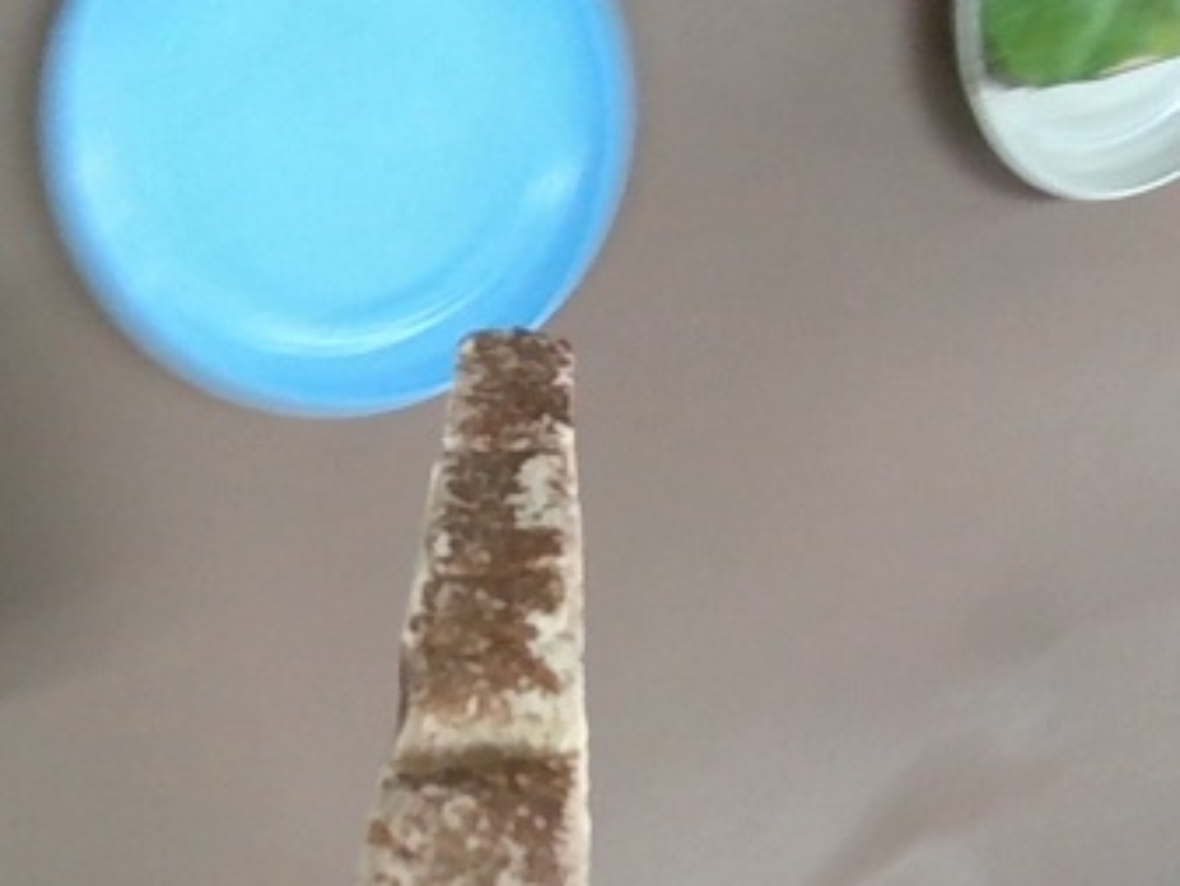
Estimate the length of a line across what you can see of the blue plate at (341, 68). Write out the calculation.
Real size ≈ 20.6 cm
Edge pixels: (43, 113), (632, 113)
Apparent size = 632 - 43 = 589 px
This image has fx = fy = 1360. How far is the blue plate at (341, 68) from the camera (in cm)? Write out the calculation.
Distance = focal length · real size / apparent size = 1360 · 20.6 / 589 = 47.6 cm
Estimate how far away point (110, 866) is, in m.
0.602
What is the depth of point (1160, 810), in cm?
92.0
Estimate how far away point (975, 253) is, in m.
0.623
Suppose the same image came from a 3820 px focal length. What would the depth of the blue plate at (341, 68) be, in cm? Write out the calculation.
Distance = focal length · real size / apparent size = 3820 · 20.6 / 589 = 133.6 cm
